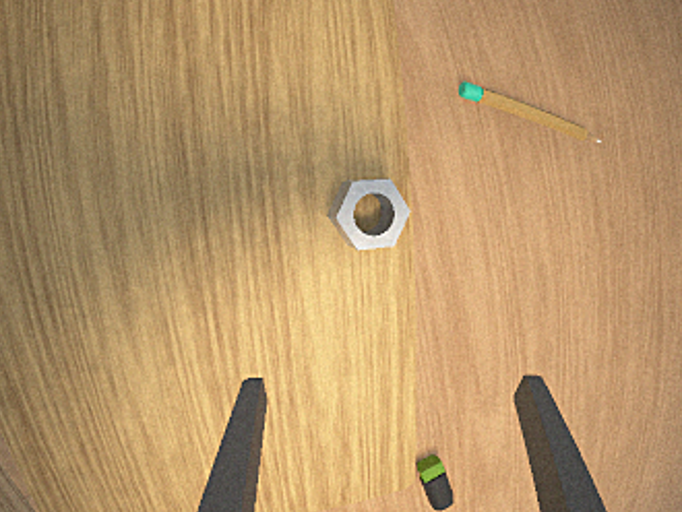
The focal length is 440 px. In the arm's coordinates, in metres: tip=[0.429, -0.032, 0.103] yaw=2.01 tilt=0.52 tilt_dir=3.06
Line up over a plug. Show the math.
Plug: pixel (435, 482)
Going straight down, the gripper lands at: (311, 291)
Offset right in the image ≈ 0.075 m
Offset up in the image ≈ -0.128 m
Image right, in the arm's axes = (cos(yaw), sin(yaw)) = (cos(2.01), sin(2.01)) = (-0.425, 0.905)
Image up, in the arm's axes = (-sin(yaw), cos(yaw)) = (-0.905, -0.425)
Move = offset right × image right + offset up × image up = 0.075 × (-0.425, 0.905) + (-0.128) × (-0.905, -0.425) = (0.084, 0.122) m
Goal = tip + move = (0.429, -0.032) + (0.084, 0.122) = (0.513, 0.090) m
Length of the move = √(0.084² + 0.122²) = 0.148 m
Lined up to begin with (within 0.02 m)? 0.148 ≥ 0.02, so no
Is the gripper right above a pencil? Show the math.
Pencil: pixel (523, 110)
Going straight down, the gripper lands at: (311, 291)
Offset right in the image ≈ 0.121 m
Offset up in the image ≈ 0.100 m
Image right, in the arm's axes = (cos(yaw), sin(yaw)) = (cos(2.01), sin(2.01)) = (-0.425, 0.905)
Image up, in the arm's axes = (-sin(yaw), cos(yaw)) = (-0.905, -0.425)
Move = offset right × image right + offset up × image up = 0.121 × (-0.425, 0.905) + 0.100 × (-0.905, -0.425) = (-0.142, 0.067) m
Goal = tip + move = (0.429, -0.032) + (-0.142, 0.067) = (0.287, 0.035) m
Length of the move = √((-0.142)² + 0.067²) = 0.157 m
Lined up (within 0.02 m)? 0.157 ≥ 0.02, so no
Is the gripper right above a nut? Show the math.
Nut: pixel (387, 217)
Going straight down, the gripper lands at: (311, 291)
Offset right in the image ≈ 0.036 m
Offset up in the image ≈ 0.037 m
Image right, in the arm's axes = (cos(yaw), sin(yaw)) = (cos(2.01), sin(2.01)) = (-0.425, 0.905)
Image up, in the arm's axes = (-sin(yaw), cos(yaw)) = (-0.905, -0.425)
Move = offset right × image right + offset up × image up = 0.036 × (-0.425, 0.905) + 0.037 × (-0.905, -0.425) = (-0.049, 0.017) m
Goal = tip + move = (0.429, -0.032) + (-0.049, 0.017) = (0.380, -0.015) m
Length of the move = √((-0.049)² + 0.017²) = 0.052 m
Lined up (within 0.02 m)? 0.052 ≥ 0.02, so no
